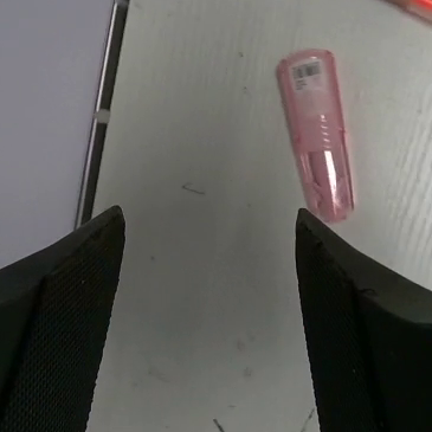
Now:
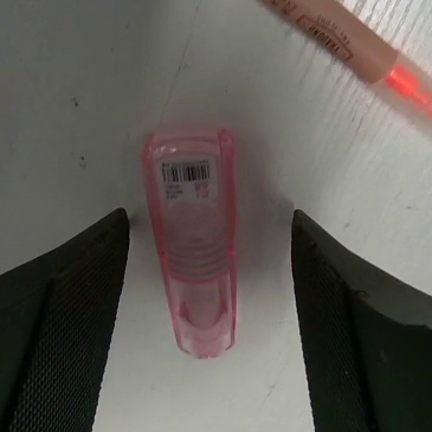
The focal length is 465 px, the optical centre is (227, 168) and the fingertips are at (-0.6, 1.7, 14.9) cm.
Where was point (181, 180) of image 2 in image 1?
[304, 76]
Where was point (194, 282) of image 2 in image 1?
[318, 150]
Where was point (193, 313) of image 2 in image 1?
[320, 176]
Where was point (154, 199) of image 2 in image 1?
[289, 93]
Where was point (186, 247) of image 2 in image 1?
[311, 123]
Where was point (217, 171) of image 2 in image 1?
[325, 68]
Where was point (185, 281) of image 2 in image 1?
[312, 149]
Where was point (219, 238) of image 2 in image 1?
[332, 116]
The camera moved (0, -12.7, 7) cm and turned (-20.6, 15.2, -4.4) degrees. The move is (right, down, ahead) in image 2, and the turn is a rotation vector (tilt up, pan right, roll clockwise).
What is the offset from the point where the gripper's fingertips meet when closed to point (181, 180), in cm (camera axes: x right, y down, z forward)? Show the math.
In image 1: (304, 76)
Lens distortion: small
Without the rotation = (304, 76) rotated by (20.6, -15.2, 4.4) degrees = (196, -116)
Parallax in y = -116 - 180 = -296 px
Pixels from centre = -116 - 168 = -284 px
Depth = (focal length * move down - pixels from centre * move ahead) / parallax = (465 * (-12.7) - (-284) * 7) / (-296) = (-5905.5 - (-1988)) / (-296) = -3917.5 / (-296) = 13.2 cm
Right of the camera = (x - centre x) * depth / focal length = (181 - 227) * 13.2 / 465 = -1.3 cm
Down from the camera = (y - centre y) * depth / focal length = (180 - 168) * 13.2 / 465 = 0.3 cm
Offset = (right, down, depth) - fingertips = (-1.3, 0.3, 13.2) - (-0.6, 1.7, 14.9) = (-0.7, -1.4, -1.7) cm
Between the fingers? no
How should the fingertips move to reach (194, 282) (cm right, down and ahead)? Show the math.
In image 1: (318, 150)
Lens distortion: small
Without the rotation = (318, 150) rotated by (20.6, -15.2, 4.4) degrees = (202, -24)
Parallax in y = -24 - 282 = -306 px
Pixels from centre = -24 - 168 = -192 px
Depth = (focal length * move down - pixels from centre * move ahead) / parallax = (465 * (-12.7) - (-192) * 7) / (-306) = (-5905.5 - (-1344)) / (-306) = -4561.5 / (-306) = 14.9 cm
Right of the camera = (x - centre x) * depth / focal length = (194 - 227) * 14.9 / 465 = -1.1 cm
Down from the camera = (y - centre y) * depth / focal length = (282 - 168) * 14.9 / 465 = 3.7 cm
Offset = (right, down, depth) - fingertips = (-1.1, 3.7, 14.9) - (-0.6, 1.7, 14.9) = (-0.5, 2.0, 0.0) cm
Between the fingers? maybe
